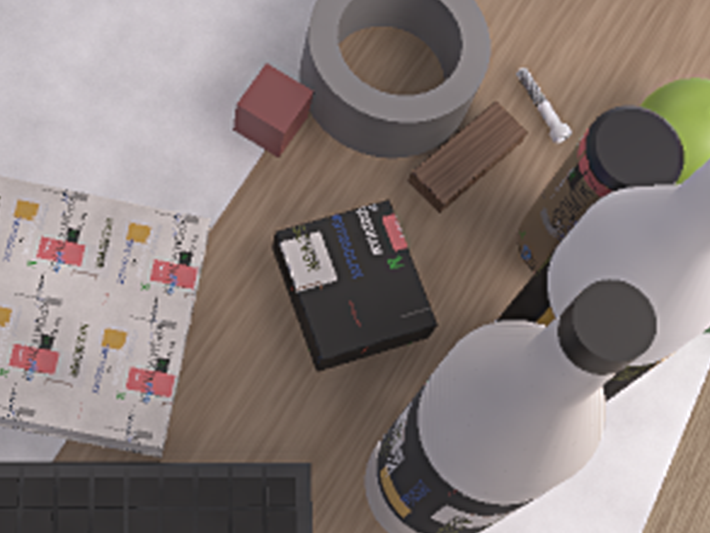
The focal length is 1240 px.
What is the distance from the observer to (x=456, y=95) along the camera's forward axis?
0.747 meters

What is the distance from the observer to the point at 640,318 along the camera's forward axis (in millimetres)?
434

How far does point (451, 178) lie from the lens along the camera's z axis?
2.509 ft

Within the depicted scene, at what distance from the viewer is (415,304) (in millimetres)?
719

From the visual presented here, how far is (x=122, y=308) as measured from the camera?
0.692m

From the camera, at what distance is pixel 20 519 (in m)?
0.653

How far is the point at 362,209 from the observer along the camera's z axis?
73.5 centimetres

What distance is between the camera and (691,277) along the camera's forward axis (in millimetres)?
528
